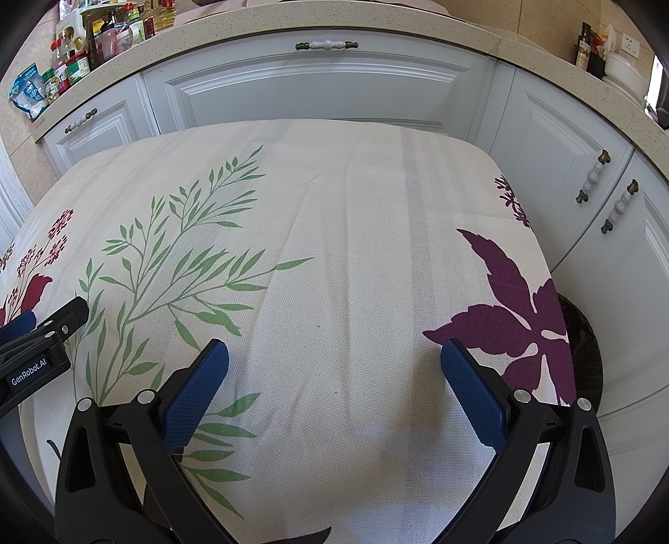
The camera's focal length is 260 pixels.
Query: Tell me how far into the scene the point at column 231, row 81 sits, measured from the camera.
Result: 15.1 in
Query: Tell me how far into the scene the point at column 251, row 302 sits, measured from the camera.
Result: 4.9 in
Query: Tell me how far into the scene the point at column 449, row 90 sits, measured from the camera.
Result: 17.9 in
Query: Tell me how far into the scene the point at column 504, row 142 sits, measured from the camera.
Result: 18.6 in
